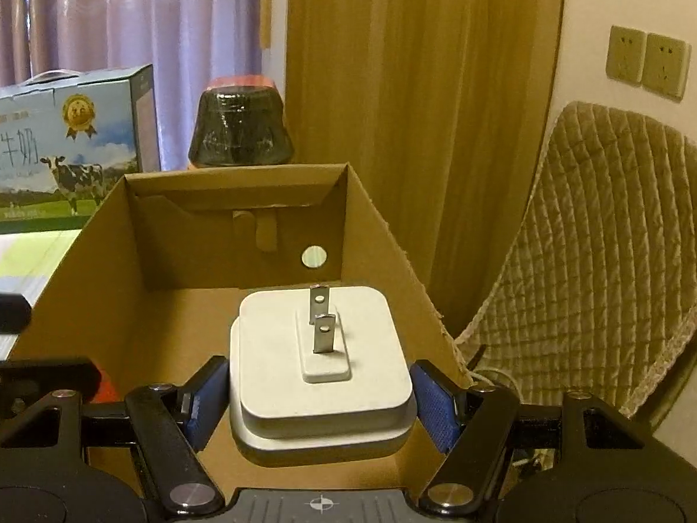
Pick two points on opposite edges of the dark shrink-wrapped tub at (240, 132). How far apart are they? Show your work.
Physical size: about 10.3 cm
Edges: (195, 123), (284, 119)
Apparent size = sqrt((284 - 195)^2 + (123 - 119)^2) = 89 px
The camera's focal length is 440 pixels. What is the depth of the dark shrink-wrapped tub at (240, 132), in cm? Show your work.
Depth = focal length * physical size / apparent size = 440 * 10.3 / 89 = 50.9 cm
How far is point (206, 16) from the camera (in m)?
1.218
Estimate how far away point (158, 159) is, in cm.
59.3
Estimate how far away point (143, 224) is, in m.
0.394
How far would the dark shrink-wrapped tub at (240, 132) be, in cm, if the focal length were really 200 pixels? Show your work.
Depth = focal length * physical size / apparent size = 200 * 10.3 / 89 = 23.1 cm
